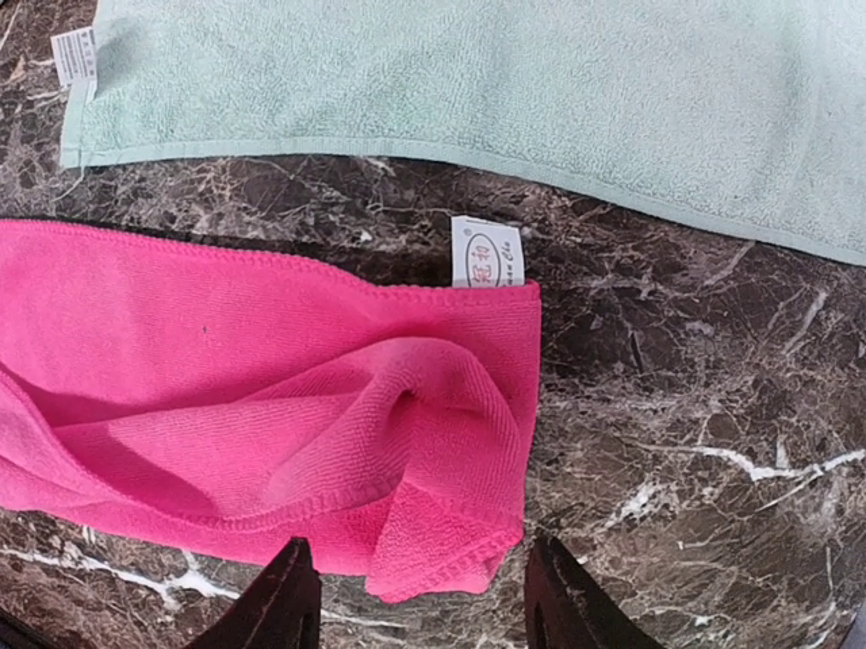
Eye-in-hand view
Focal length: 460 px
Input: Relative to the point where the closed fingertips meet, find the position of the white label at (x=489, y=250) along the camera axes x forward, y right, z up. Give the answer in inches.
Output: 2.7, 0.9, 3.1
